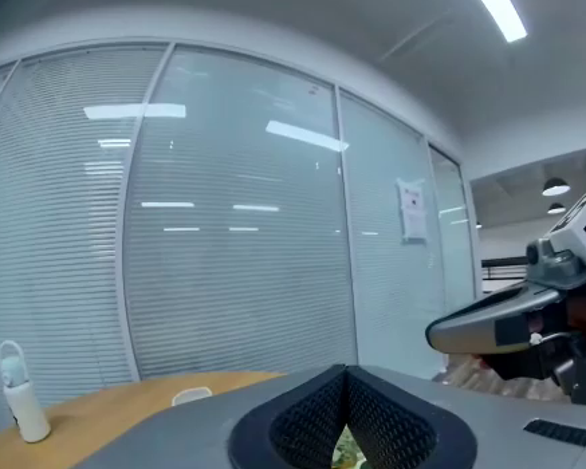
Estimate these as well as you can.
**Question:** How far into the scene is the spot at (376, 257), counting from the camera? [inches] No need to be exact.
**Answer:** approximately 47 in

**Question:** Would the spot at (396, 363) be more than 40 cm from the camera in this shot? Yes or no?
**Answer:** yes

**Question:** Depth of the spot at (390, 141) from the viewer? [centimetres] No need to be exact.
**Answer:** approximately 149 cm

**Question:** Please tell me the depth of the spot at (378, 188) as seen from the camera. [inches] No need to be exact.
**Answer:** approximately 52 in

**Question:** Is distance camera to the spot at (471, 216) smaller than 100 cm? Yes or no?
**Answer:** no

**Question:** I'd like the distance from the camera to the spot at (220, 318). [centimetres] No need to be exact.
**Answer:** approximately 81 cm

